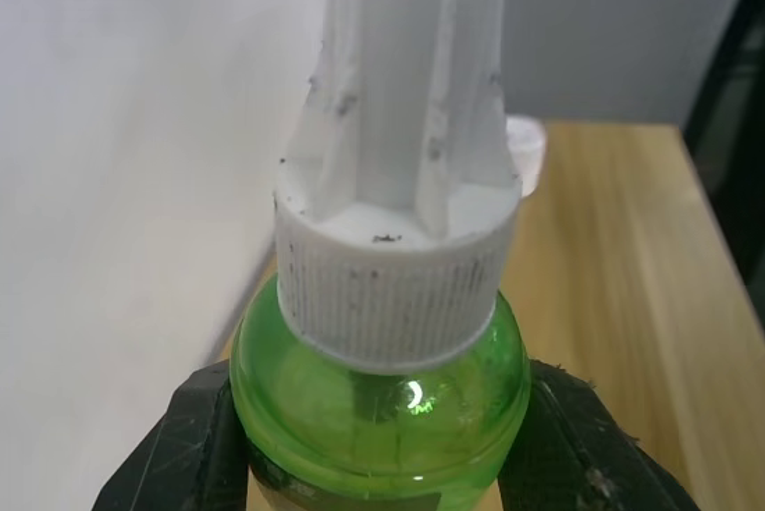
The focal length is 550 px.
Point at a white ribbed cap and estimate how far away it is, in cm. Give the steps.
Location: (398, 184)
Edges: (277, 184), (520, 184)
Apparent size = 520 − 277 = 243 px
True size ≈ 2.6 cm
Distance from the camera = focal length × true size ÷ apparent size = 550 × 2.6 ÷ 243 = 5.9 cm
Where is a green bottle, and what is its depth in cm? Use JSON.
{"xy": [380, 368], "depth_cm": 6.1}
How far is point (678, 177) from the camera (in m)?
0.419
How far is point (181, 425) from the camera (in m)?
0.070
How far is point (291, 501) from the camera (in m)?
0.074
